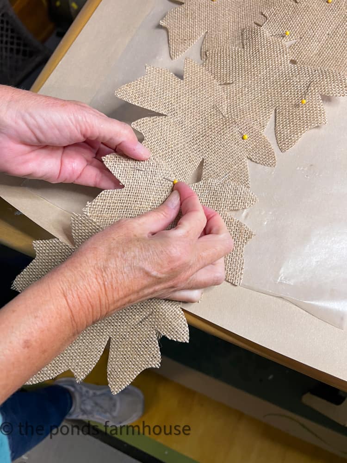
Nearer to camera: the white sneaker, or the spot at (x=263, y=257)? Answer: spot at (x=263, y=257)
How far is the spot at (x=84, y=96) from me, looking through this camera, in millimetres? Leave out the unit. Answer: 806
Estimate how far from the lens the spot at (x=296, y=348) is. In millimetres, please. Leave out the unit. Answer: 685
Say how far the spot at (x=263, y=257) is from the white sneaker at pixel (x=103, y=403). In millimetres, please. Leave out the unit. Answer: 618
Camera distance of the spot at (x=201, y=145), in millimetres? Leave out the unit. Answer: 752
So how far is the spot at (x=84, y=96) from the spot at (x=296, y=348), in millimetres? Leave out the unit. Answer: 421
